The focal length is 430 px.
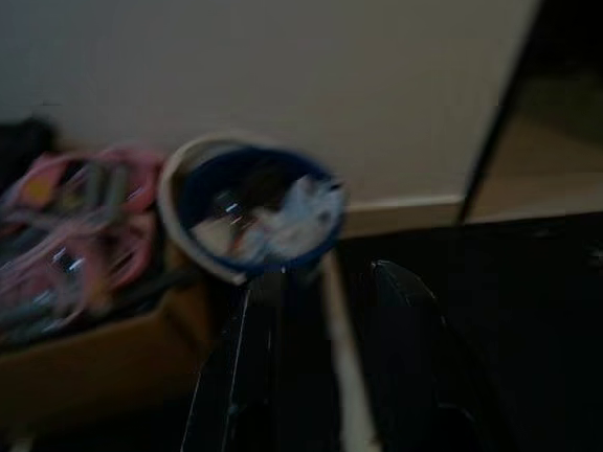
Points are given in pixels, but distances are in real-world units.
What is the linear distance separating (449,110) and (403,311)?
0.857 meters

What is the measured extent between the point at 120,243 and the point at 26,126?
0.305m

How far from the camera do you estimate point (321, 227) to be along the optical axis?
0.765 metres

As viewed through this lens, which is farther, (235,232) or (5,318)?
(235,232)

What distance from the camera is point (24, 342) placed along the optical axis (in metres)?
0.591

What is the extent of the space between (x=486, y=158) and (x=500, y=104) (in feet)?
0.464

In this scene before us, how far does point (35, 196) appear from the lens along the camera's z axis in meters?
0.646

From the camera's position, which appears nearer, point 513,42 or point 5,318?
point 5,318

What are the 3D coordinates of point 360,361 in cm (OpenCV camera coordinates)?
(12.1, 27.9, 88.3)

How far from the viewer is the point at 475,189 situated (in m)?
1.026

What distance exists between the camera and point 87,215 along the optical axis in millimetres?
659

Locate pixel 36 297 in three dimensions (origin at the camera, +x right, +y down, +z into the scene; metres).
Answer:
(-0.383, 0.103, 0.610)

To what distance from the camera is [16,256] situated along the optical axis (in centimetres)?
64.9

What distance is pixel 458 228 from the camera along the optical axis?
1.102 meters

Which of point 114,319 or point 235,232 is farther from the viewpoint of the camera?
point 235,232

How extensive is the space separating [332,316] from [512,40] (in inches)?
25.23

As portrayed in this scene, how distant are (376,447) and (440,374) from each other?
83.1 cm

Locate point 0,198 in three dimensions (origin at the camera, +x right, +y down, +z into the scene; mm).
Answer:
(-483, -44, 675)

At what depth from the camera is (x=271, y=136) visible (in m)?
0.868

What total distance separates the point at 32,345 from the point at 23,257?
0.453 feet

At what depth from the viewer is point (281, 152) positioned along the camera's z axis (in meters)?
0.840
